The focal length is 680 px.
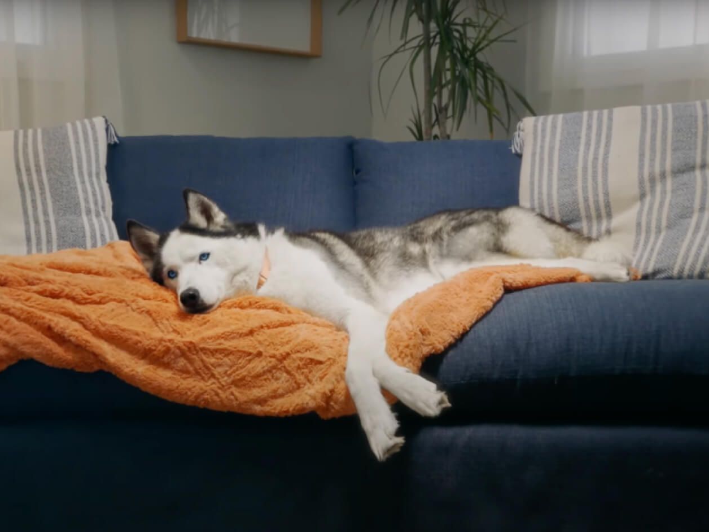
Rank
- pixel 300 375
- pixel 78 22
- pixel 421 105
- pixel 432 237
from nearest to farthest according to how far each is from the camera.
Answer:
1. pixel 300 375
2. pixel 432 237
3. pixel 78 22
4. pixel 421 105

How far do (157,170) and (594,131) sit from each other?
149 cm

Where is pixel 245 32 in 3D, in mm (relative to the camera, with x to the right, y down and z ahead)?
(-573, -1224, 3559)

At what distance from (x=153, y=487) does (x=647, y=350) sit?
1105 mm

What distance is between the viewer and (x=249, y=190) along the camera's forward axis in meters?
2.39

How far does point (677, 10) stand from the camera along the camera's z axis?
3.07m

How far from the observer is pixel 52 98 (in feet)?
9.96

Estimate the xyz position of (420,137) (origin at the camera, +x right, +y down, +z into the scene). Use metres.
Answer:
(0.34, -0.65, 3.46)

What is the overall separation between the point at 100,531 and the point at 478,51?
259 cm

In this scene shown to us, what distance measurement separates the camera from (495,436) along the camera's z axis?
1.46 meters

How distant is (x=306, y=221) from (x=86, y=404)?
1.08m

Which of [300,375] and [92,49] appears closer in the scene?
[300,375]

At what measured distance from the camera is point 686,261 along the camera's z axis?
194cm

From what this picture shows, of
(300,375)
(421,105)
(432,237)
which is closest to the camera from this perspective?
(300,375)

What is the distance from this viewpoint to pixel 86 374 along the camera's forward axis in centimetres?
149

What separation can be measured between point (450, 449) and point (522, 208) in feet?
3.18

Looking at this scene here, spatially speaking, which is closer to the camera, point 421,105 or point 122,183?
point 122,183

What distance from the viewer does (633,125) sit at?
2.16m

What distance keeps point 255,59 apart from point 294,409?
2.71 metres

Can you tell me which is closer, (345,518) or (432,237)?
(345,518)

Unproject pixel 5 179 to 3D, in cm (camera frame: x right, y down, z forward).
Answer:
(-116, -29, 226)

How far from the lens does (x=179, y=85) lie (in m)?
3.46

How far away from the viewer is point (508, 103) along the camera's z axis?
3.34 m
